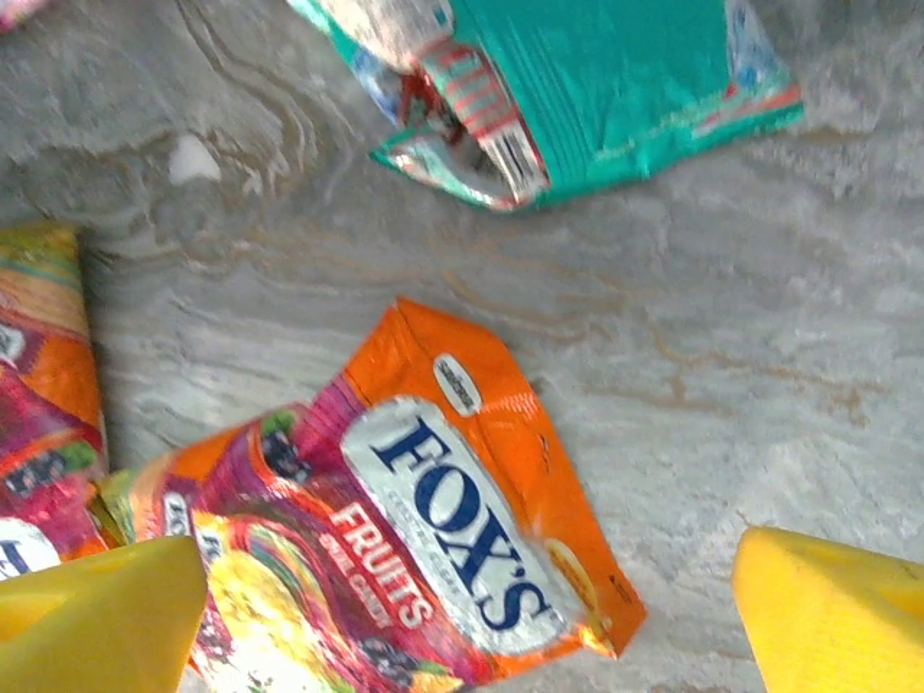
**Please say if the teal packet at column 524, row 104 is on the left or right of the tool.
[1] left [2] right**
[2] right

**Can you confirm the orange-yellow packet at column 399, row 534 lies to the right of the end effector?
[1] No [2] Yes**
[1] No

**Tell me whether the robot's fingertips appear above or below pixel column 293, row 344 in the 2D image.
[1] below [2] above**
[1] below

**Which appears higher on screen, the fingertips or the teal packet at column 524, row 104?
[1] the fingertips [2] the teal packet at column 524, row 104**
[2] the teal packet at column 524, row 104

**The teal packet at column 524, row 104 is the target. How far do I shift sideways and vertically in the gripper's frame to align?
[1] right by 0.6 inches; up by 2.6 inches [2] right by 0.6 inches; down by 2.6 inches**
[1] right by 0.6 inches; up by 2.6 inches

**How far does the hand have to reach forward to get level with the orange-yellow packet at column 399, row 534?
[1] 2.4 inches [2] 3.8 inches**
[1] 2.4 inches

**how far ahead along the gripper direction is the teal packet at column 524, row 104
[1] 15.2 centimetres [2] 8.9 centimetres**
[2] 8.9 centimetres

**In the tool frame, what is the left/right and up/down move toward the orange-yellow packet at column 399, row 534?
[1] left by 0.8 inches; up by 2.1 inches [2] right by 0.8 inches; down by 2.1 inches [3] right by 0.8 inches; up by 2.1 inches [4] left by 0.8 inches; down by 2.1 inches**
[4] left by 0.8 inches; down by 2.1 inches

